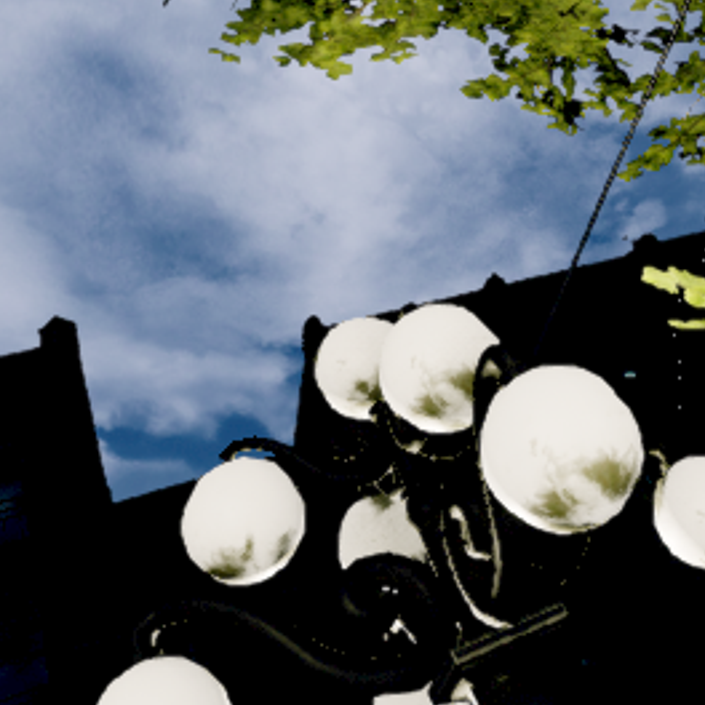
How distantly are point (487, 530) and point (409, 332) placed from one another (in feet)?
1.31

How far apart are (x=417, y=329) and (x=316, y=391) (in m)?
20.0

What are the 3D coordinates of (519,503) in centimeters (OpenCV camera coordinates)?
(25, 21, 129)

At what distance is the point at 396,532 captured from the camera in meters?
2.22

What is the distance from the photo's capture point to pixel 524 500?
1.28 meters

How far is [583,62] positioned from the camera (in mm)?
4521

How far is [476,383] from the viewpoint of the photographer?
5.01ft

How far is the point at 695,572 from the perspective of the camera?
738 inches

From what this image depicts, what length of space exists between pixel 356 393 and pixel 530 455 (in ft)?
2.81

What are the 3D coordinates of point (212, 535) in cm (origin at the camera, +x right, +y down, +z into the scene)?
(-27, 35, 181)

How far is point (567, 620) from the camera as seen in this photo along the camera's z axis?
6.06 ft

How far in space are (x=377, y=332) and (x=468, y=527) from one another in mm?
576

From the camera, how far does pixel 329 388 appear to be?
2.11 m

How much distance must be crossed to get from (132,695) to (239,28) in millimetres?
3605

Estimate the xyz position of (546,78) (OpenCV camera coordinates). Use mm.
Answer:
(1194, -1683, 4967)

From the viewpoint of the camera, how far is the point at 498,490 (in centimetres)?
132

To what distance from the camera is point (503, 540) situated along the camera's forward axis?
1.58m
